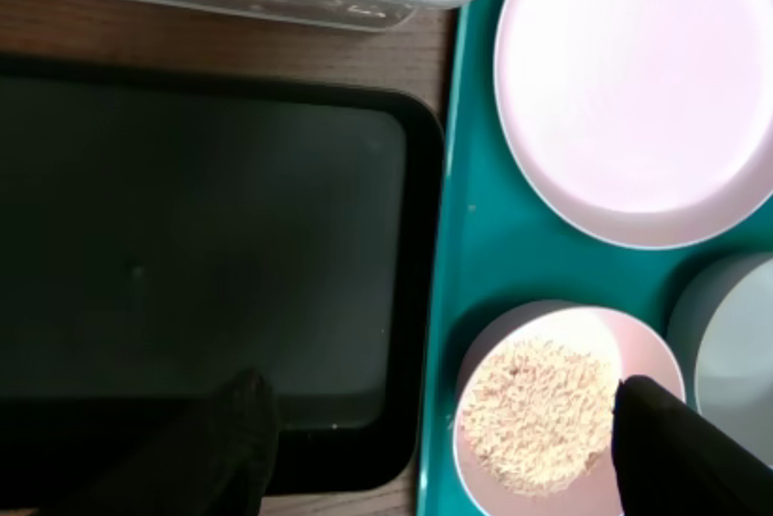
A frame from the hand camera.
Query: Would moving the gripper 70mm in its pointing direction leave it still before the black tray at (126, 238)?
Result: yes
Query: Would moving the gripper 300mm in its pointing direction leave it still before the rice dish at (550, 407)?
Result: no
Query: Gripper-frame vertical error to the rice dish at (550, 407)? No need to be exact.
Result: You'd move 17cm down.
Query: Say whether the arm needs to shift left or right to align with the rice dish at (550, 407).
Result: Right!
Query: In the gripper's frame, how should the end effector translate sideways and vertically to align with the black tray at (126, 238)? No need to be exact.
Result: Go 15cm to the left and 7cm down.
